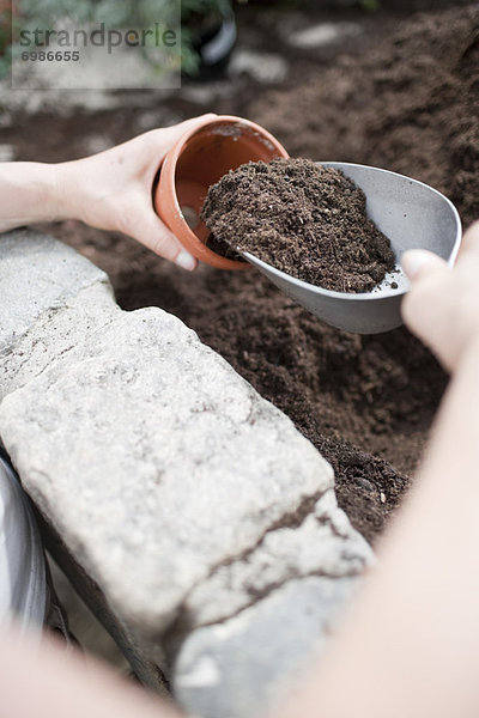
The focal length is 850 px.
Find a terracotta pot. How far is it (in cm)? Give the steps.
Position in the image: (205, 172)
Opposite edges: (177, 237), (237, 117)
Size in pixels = sqrt((237 - 177)^2 + (237 - 117)^2) = 134 px
Actual size: about 9.0 cm
Distance = focal length * actual size / size in pixels = 850 * 9.0 / 134 = 57.1 cm
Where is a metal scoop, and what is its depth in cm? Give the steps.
Position in the image: (404, 231)
Opposite edges: (320, 317), (435, 190)
Size in pixels = sqrt((435 - 320)^2 + (317 - 190)^2) = 171 px
Actual size: about 10.2 cm
Distance = focal length * actual size / size in pixels = 850 * 10.2 / 171 = 50.7 cm
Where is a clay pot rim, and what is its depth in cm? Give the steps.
Position in the image: (171, 187)
Opposite edges: (196, 257), (220, 115)
Size in pixels = sqrt((220 - 196)^2 + (257 - 115)^2) = 144 px
Actual size: about 9.2 cm
Distance = focal length * actual size / size in pixels = 850 * 9.2 / 144 = 54.3 cm
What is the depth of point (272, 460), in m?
0.434
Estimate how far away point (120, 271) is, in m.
0.678
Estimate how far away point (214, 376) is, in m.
0.466
